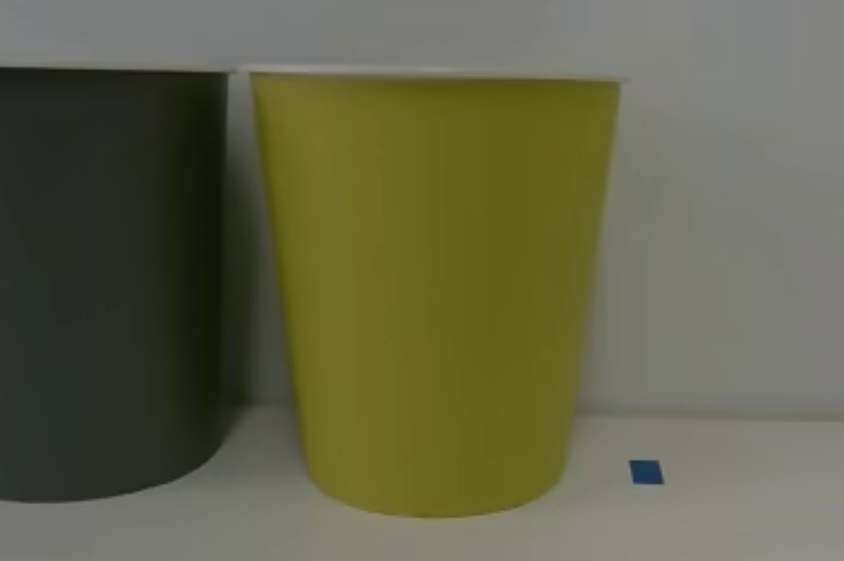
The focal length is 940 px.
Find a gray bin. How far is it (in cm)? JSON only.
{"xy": [73, 281], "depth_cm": 47.3}
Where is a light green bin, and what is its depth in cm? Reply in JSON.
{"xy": [432, 291], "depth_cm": 45.9}
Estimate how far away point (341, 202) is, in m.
0.446
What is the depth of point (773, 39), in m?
0.591
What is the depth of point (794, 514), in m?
0.533
